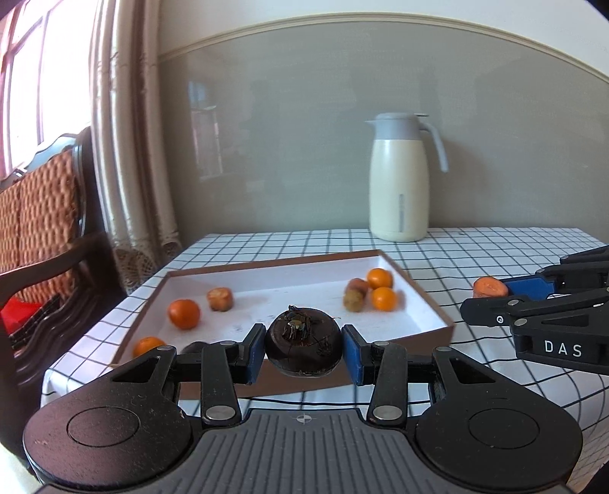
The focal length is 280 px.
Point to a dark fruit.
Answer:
(194, 346)

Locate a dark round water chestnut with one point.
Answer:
(303,342)

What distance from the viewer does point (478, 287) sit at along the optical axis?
6.70 inches

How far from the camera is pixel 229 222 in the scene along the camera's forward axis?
766mm

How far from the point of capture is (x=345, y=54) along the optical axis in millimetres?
561

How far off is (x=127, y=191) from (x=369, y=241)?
1.982 ft

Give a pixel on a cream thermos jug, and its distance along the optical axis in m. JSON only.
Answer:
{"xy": [400, 178], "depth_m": 0.538}

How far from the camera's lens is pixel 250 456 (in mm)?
47

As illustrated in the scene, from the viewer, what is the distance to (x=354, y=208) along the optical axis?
70.6cm

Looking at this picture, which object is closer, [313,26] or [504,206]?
[313,26]

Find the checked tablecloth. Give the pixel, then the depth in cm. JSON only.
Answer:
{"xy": [475, 250], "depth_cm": 51.9}

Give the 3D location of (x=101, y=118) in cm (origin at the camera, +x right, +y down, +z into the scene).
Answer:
(-52.8, -37.6, 53.1)

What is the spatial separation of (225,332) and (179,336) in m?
0.06

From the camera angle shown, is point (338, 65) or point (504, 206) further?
point (504, 206)

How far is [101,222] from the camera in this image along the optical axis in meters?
0.68

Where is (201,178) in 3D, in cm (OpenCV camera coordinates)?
(-28.2, -23.3, 73.1)

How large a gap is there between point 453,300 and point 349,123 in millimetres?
486

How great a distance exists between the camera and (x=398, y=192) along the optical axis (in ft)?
1.80

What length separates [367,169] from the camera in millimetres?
666

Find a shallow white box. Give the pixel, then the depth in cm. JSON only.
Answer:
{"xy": [423, 300], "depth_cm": 30.7}

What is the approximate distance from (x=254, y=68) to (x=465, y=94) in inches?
21.52

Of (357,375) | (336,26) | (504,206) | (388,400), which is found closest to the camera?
(388,400)
